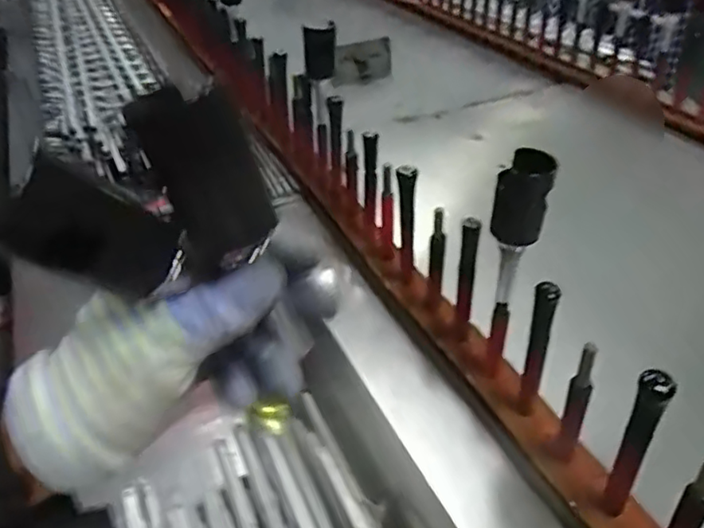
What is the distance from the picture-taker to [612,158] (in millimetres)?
1170

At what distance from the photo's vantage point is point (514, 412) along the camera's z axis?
0.551 meters

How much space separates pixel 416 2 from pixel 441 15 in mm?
248

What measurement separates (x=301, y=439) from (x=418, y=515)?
17.4cm

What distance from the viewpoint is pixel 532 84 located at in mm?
1387

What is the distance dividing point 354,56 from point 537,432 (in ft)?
3.306

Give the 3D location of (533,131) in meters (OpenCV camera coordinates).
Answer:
(0.341, -0.250, 1.156)

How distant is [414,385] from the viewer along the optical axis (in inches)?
28.79

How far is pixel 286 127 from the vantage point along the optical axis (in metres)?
1.016

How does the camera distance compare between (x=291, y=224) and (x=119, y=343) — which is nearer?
(x=119, y=343)

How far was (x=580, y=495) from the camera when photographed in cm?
49.1

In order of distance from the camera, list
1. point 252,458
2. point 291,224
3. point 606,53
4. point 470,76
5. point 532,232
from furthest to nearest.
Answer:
point 470,76 > point 606,53 > point 291,224 > point 252,458 > point 532,232

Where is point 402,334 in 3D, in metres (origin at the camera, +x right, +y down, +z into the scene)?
(0.059, 0.083, 0.736)

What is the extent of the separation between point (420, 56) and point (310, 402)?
1104 millimetres

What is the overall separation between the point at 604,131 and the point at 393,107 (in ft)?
1.309

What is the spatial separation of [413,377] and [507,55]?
1031mm

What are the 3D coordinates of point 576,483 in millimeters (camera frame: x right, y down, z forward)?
(176, 172, 496)

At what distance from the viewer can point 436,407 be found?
2.399 ft

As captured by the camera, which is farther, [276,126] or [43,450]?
[276,126]

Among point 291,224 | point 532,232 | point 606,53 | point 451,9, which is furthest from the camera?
point 451,9

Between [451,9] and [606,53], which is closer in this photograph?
[606,53]

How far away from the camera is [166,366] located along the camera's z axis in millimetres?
257

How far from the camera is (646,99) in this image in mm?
1130
